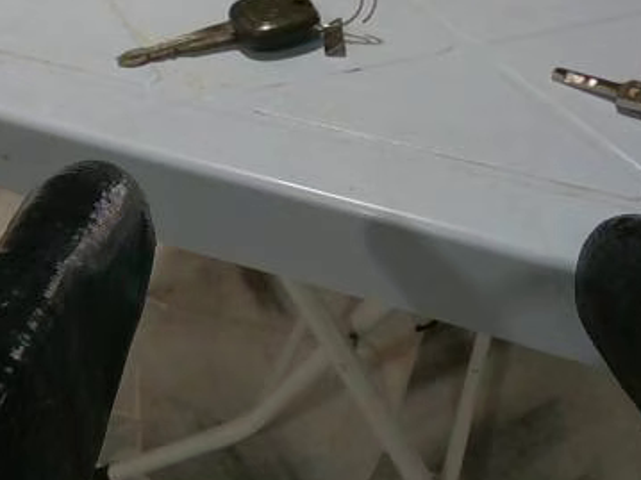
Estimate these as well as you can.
Tell me the distance between the camera and the spot at pixel (459, 293). Reply in plain English.
Depth: 0.219 meters.
which is nearer, the spot at pixel (618, 131) or the spot at pixel (143, 430)
Reply in plain English.
It's the spot at pixel (618, 131).
The spot at pixel (158, 398) is less than 0.75 meters from camera, true? Answer yes or no.
No.
